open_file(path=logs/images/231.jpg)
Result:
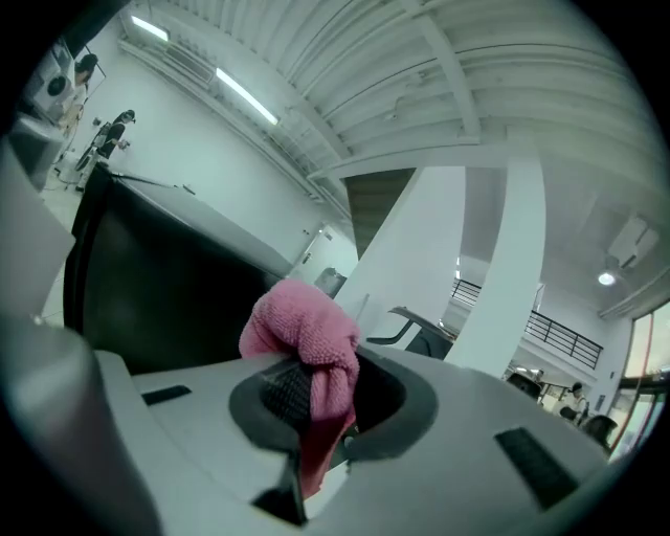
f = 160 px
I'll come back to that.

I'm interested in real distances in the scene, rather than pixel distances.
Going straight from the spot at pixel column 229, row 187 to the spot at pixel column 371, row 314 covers 335 centimetres.
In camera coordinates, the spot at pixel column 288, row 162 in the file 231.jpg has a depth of 276 centimetres.
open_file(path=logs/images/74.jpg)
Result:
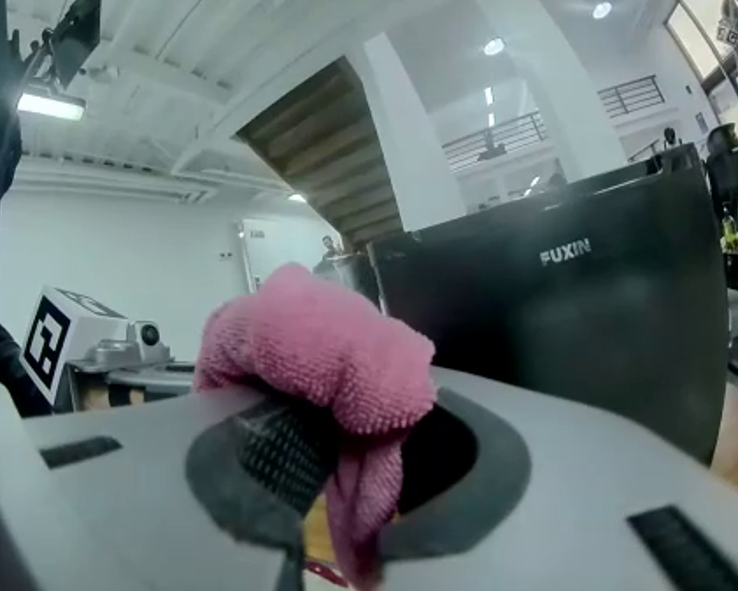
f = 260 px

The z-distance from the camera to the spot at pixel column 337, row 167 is 250 centimetres.
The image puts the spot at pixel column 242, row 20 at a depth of 100 centimetres.
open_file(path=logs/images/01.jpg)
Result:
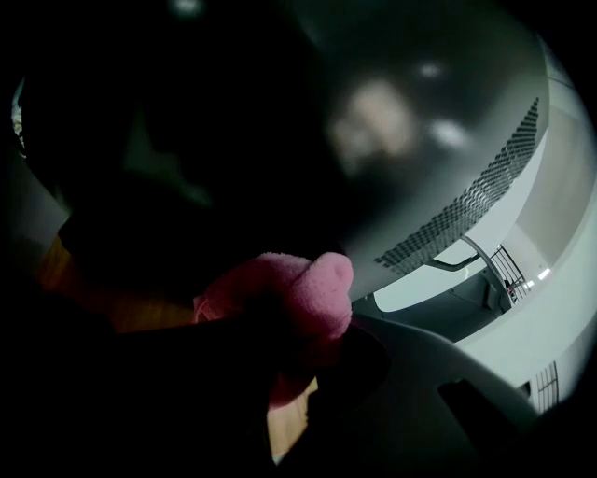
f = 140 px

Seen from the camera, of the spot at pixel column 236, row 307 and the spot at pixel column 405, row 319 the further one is the spot at pixel column 405, row 319.
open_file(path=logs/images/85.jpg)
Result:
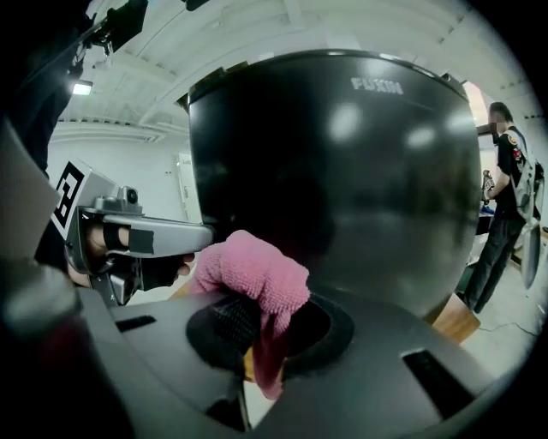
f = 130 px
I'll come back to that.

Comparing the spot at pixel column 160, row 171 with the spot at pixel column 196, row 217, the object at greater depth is the spot at pixel column 196, row 217.
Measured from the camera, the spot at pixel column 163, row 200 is 255 centimetres away.
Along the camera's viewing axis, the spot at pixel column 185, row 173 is 302 centimetres out.
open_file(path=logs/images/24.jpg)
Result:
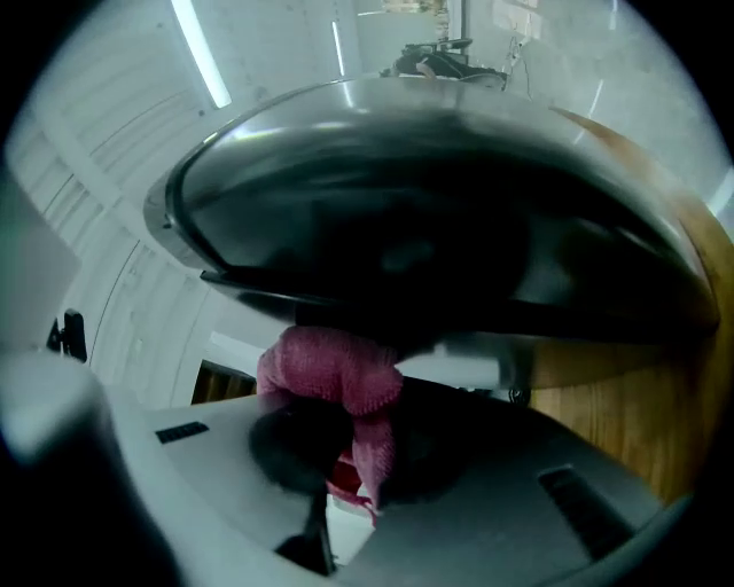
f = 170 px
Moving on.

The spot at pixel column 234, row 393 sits 144 centimetres from the camera.
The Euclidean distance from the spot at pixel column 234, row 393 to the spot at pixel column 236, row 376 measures 20 centimetres.
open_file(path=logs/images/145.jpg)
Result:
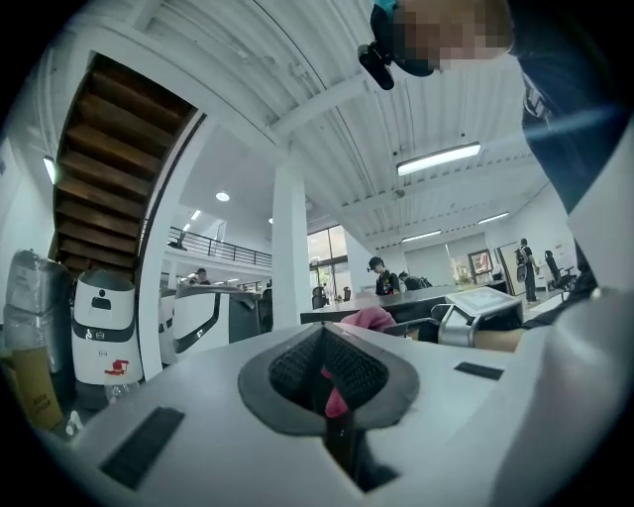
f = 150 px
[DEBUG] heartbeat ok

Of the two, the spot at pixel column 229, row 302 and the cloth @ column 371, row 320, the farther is the spot at pixel column 229, row 302.
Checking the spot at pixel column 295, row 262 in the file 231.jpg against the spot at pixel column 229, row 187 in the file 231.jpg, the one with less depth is the spot at pixel column 229, row 187 in the file 231.jpg.
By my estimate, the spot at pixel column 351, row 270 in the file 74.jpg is 263 centimetres from the camera.
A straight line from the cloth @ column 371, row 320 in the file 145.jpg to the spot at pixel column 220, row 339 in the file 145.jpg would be 119 centimetres long.
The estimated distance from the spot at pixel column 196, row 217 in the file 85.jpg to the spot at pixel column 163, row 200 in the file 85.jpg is 104 centimetres.
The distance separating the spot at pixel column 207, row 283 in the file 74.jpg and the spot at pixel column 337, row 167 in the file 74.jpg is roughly 217 centimetres.
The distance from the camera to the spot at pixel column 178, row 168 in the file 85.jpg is 283 centimetres.
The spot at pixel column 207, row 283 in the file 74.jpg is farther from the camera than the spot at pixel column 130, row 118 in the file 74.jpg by 162 centimetres.
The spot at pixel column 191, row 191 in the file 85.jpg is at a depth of 322 centimetres.
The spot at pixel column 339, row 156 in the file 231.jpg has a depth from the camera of 200 centimetres.
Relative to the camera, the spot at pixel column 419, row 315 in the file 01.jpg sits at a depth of 64 centimetres.
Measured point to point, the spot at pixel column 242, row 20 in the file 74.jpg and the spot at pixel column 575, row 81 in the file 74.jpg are 193 centimetres apart.
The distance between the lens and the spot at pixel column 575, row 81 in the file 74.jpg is 70 centimetres.
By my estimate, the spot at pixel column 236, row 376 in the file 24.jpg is 150 centimetres from the camera.
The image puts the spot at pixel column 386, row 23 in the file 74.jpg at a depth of 111 centimetres.
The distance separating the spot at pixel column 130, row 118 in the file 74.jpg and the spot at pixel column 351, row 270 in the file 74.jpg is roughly 252 centimetres.
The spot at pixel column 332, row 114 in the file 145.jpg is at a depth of 122 centimetres.
